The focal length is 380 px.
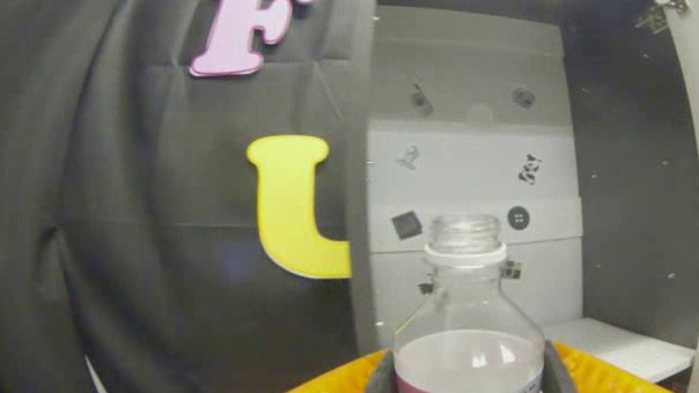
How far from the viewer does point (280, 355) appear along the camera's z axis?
2.521 ft

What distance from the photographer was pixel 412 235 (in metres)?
0.56

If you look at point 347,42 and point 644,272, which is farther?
point 347,42

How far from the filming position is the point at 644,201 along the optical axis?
393mm

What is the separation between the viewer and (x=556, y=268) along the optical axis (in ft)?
1.84

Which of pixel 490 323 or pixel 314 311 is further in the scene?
pixel 314 311

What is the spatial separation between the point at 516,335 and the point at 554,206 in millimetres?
543

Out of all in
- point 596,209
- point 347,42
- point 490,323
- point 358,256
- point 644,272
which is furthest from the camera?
point 347,42

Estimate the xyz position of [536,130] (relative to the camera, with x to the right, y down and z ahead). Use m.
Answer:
(0.326, -0.133, 0.580)

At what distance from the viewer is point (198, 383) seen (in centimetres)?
74.2

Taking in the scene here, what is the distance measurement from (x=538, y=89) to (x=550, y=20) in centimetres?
16.7

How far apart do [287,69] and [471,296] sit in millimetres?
877

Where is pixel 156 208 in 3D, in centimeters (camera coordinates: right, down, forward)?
(-46.2, 4.1, 78.8)

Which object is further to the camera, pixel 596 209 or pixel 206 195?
pixel 206 195

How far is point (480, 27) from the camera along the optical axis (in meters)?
0.59

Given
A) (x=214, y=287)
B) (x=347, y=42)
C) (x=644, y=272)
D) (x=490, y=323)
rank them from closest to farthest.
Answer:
(x=490, y=323) < (x=644, y=272) < (x=214, y=287) < (x=347, y=42)

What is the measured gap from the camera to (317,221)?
80.4 centimetres

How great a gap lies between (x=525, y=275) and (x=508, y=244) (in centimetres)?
7.2

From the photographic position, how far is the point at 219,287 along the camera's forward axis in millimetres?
778

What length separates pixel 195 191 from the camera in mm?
805

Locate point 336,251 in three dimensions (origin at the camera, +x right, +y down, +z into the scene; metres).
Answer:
(-0.033, 0.133, 0.794)

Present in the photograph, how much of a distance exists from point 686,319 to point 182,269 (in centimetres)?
92.8

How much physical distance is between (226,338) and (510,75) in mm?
867
